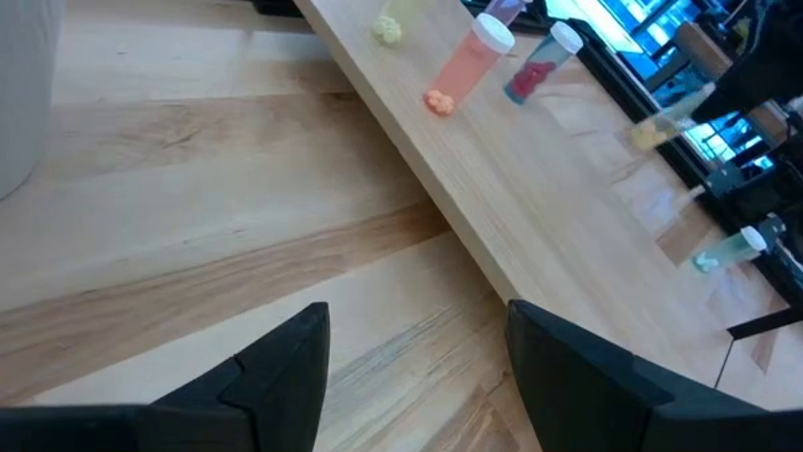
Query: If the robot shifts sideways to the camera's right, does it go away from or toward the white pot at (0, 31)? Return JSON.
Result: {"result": "away from"}
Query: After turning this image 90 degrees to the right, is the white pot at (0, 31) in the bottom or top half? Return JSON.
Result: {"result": "top"}
